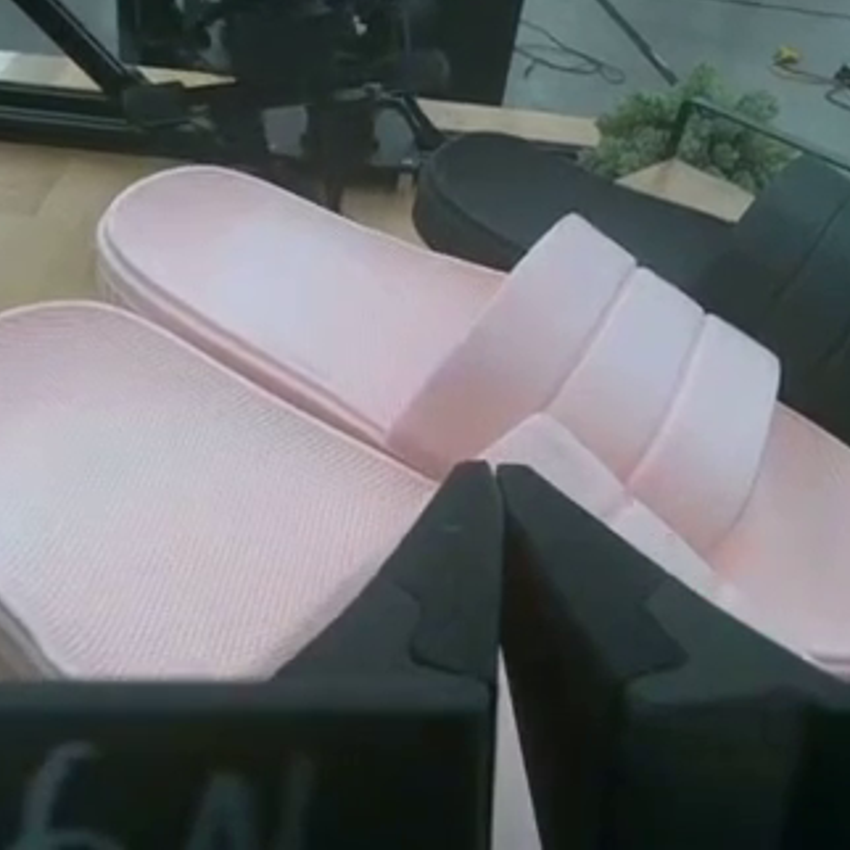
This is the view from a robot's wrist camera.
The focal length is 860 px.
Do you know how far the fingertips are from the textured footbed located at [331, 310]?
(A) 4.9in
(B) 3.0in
(A) 4.9in
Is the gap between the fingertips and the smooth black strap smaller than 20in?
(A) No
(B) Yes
(B) Yes
